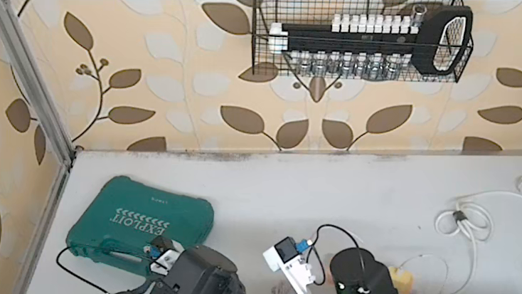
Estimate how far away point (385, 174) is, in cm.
121.2
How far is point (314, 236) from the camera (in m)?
0.707
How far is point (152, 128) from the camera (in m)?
1.208
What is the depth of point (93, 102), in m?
1.163
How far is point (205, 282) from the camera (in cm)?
55.0
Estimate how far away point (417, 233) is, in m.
1.085
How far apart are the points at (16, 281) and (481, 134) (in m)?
1.061
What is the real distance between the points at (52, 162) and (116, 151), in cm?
15.5
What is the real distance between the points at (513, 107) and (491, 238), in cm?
31.6
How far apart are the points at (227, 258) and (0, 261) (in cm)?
63.2
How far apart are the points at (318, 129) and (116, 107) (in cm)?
46.0
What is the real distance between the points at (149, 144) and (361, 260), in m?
0.766
